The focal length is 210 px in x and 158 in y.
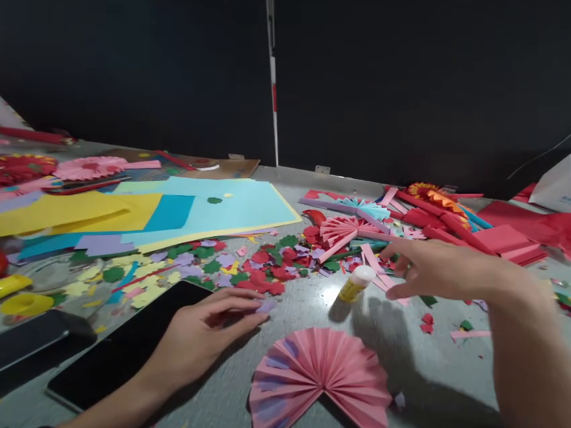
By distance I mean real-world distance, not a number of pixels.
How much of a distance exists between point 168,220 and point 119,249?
0.10 metres

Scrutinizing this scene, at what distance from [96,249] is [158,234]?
0.09m

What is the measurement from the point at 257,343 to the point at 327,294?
0.13 meters

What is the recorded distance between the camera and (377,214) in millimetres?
441

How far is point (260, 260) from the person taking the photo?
37.9cm

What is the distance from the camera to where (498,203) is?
58.6 centimetres

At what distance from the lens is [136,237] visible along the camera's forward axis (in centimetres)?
44.4

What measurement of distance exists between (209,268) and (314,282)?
18.0 cm

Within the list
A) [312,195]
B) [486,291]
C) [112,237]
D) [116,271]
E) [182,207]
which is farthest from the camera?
[312,195]

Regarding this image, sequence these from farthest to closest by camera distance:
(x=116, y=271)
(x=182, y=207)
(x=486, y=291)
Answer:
(x=182, y=207) > (x=116, y=271) > (x=486, y=291)

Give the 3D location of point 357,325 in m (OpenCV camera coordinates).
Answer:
(0.105, 0.215, 0.283)

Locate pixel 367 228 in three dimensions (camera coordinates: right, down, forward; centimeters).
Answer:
(17.4, 3.8, 41.5)

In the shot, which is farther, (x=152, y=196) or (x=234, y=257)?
(x=152, y=196)

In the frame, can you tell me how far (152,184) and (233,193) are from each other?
0.675 feet

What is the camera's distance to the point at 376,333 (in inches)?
10.65

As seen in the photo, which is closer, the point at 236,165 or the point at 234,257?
the point at 234,257

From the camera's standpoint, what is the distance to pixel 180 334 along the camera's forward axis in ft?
0.76

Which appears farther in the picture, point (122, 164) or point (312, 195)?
point (122, 164)

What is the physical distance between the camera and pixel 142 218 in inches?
19.13

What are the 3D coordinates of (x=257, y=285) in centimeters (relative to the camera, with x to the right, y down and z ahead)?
(-4.1, 15.3, 34.6)

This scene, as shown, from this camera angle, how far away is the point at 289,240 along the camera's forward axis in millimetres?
420

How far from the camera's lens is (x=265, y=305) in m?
0.28

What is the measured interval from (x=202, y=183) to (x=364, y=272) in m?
0.50
